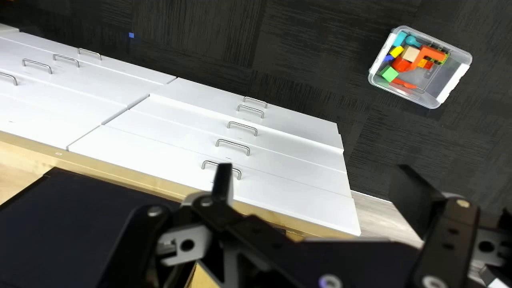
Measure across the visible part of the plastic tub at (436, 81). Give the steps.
Physical span ≈ 34.6 cm
Edges: (380, 51), (456, 83)
Apparent span = sqrt((456 - 380)^2 + (83 - 51)^2) = 82 px
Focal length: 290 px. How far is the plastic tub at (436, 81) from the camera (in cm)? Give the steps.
Depth = focal length * physical span / apparent span = 290 * 34.6 / 82 = 122.4 cm
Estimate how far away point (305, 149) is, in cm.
108.4
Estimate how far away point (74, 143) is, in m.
0.770
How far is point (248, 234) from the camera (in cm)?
8.9
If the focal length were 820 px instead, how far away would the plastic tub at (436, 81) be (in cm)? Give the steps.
Depth = focal length * physical span / apparent span = 820 * 34.6 / 82 = 346.0 cm
